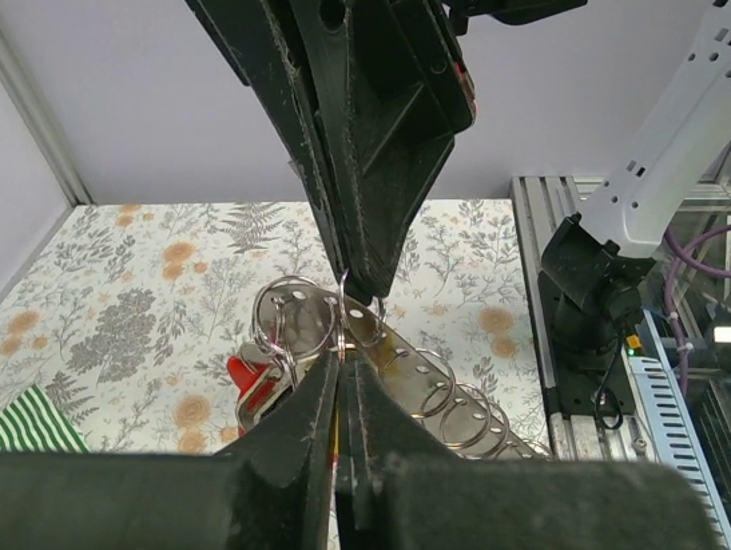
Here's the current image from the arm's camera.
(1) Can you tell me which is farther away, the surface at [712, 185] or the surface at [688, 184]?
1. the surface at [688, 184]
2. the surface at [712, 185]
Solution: 2.
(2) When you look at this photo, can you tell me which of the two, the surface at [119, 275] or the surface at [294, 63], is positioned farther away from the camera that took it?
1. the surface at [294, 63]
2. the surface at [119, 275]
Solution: 2.
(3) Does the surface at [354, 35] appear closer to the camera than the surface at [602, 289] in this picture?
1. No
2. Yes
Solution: 2.
